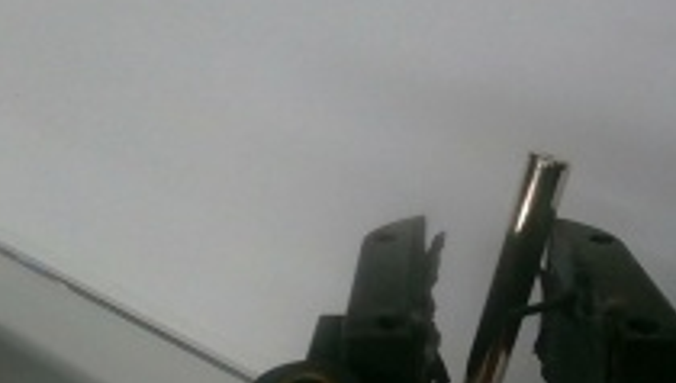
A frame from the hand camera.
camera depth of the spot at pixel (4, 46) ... 24.2 cm
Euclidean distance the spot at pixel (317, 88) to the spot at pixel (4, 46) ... 11.6 cm
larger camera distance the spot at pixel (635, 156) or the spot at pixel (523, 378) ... The spot at pixel (635, 156)
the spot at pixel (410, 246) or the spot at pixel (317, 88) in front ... The spot at pixel (410, 246)
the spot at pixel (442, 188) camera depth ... 16.0 cm
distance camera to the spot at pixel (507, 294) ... 8.9 cm
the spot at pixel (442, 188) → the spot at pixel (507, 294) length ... 7.2 cm
